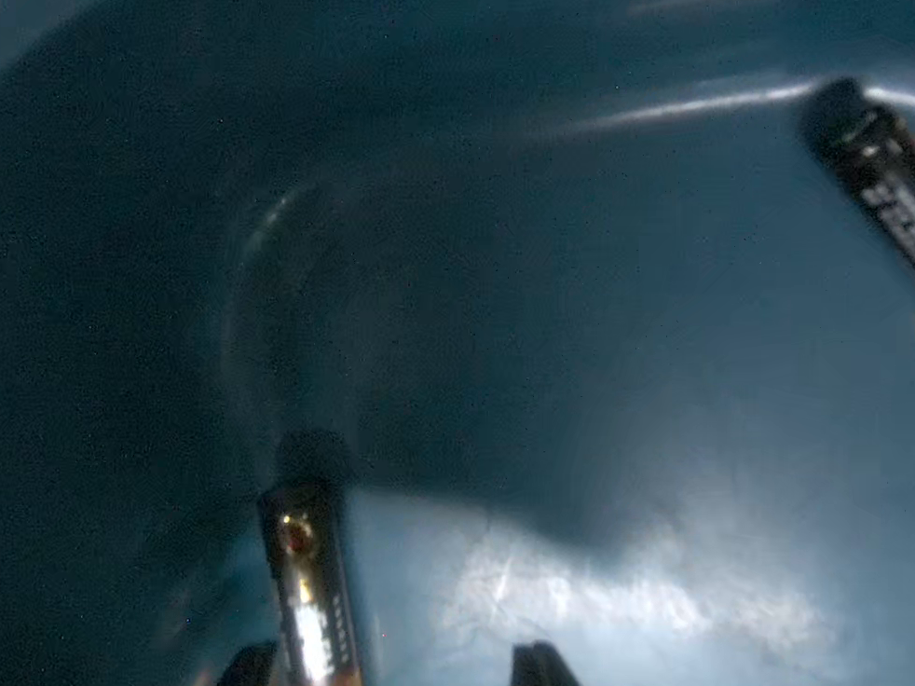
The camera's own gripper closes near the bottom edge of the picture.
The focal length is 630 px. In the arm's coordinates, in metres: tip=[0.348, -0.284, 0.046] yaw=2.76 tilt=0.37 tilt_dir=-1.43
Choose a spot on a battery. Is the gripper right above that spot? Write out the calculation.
Battery: pixel (320, 628)
Going straight down, the gripper lands at: (437, 578)
Offset right in the image ~ -0.021 m
Offset up in the image ~ -0.009 m
Image right, in the arm's axes = (cos(yaw), sin(yaw)) = (cos(2.76), sin(2.76)) = (-0.928, 0.372)
Image up, in the arm's axes = (-sin(yaw), cos(yaw)) = (-0.372, -0.928)
Move = offset right * image right + offset up * image up = -0.021 * (-0.928, 0.372) + (-0.009) * (-0.372, -0.928) = (0.023, 0.001) m
Goal = tip + move = (0.348, -0.284) + (0.023, 0.001) = (0.371, -0.283) m
Length of the move = sqrt(0.023**2 + 0.001**2) = 0.023 m
Lined up (within 0.02 m)? 0.023 >= 0.02, so no
